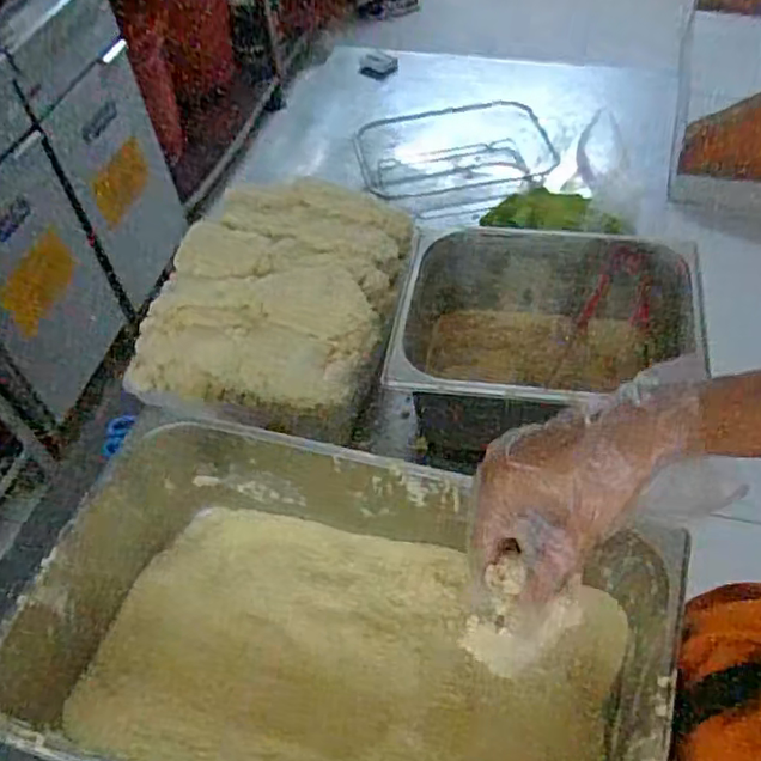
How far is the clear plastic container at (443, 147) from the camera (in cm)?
116.8
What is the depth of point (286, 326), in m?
0.840
